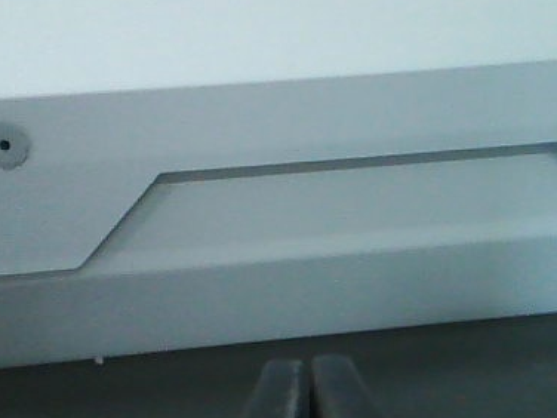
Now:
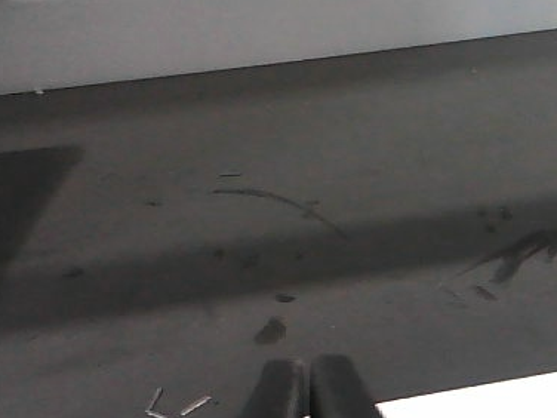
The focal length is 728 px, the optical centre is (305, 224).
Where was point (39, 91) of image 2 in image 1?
[99, 359]
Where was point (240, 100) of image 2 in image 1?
hidden
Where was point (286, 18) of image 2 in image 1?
[357, 292]
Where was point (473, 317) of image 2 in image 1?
out of view
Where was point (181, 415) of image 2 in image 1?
out of view
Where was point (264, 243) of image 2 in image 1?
out of view
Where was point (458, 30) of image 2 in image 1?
[537, 307]
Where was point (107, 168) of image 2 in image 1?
out of view
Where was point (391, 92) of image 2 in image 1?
[472, 390]
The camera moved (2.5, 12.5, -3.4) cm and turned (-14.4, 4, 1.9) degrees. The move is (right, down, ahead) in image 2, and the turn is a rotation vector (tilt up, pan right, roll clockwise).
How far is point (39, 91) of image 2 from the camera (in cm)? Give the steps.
Match in image 1: (99, 359)
Lens distortion: small
Without the rotation = (99, 359) rotated by (14.4, -4, -1.9) degrees = (48, 183)
Shift in y = 183 − 91 = 92 px
Pixels from centre = 183 − 224 = -41 px
Depth = (focal length × move down − pixels from centre × move ahead) ÷ shift = (728 × 12.5 − (-41) × (-3.4)) ÷ 92 = (9100 − 139.4) ÷ 92 = 8960.6 ÷ 92 = 97.4 cm
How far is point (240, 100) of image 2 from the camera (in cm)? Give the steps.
Match in image 1: hidden, so can't triangulate
Depth ≈ 86.4 cm
